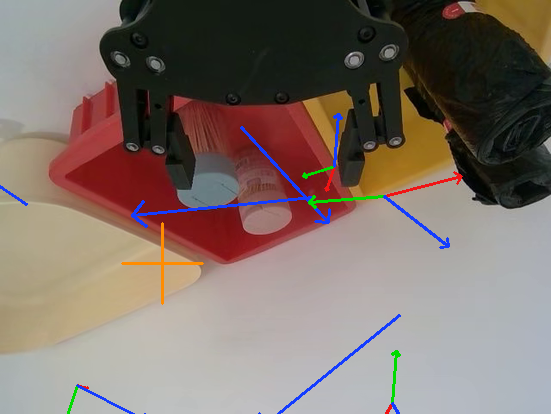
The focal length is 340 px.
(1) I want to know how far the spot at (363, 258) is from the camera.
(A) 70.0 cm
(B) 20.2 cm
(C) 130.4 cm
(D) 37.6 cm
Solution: D
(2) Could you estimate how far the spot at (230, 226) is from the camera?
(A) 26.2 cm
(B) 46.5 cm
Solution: B
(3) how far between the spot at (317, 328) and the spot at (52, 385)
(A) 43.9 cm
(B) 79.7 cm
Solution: A
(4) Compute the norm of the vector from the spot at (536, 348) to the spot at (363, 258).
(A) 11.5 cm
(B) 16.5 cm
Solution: B
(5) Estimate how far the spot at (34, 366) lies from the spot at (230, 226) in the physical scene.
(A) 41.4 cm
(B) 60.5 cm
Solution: A
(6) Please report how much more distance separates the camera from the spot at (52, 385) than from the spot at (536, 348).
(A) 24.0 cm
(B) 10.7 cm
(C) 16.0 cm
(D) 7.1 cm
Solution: A
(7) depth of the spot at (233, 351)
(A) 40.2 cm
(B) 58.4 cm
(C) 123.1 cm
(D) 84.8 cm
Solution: A
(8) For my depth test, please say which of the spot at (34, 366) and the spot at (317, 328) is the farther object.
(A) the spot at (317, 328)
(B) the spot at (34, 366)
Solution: B
